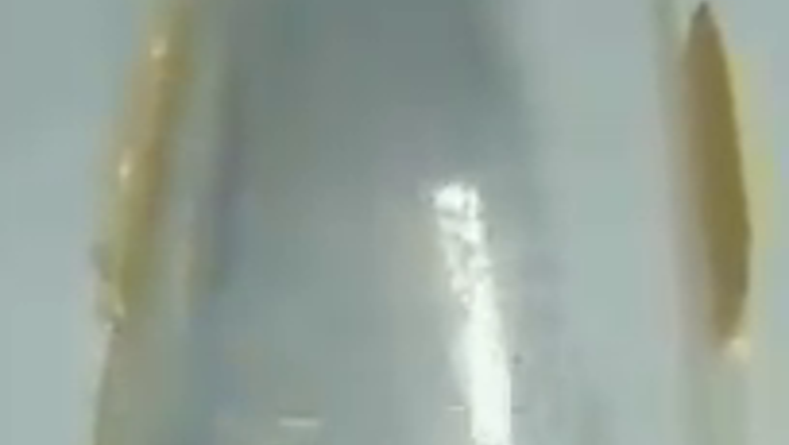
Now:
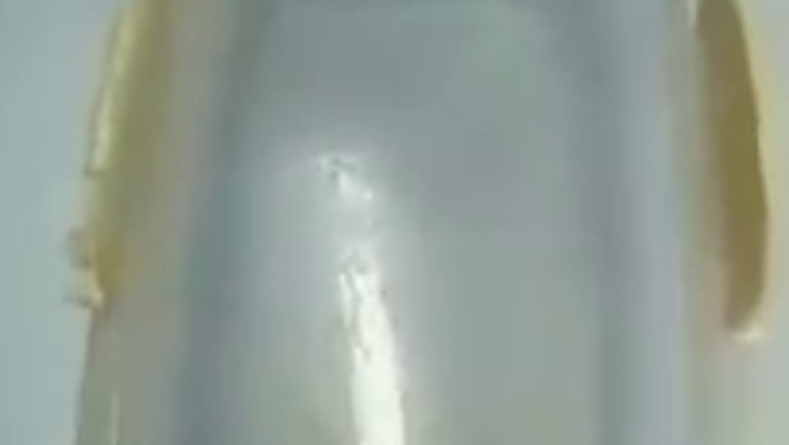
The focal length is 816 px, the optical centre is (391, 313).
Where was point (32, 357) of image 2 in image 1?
out of view
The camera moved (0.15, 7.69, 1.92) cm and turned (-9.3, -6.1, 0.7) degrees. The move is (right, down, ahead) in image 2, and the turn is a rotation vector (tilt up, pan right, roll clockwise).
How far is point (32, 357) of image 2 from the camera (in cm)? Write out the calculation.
Same point in image 1: out of view, so can't triangulate
Estimated depth ~ 19.7 cm
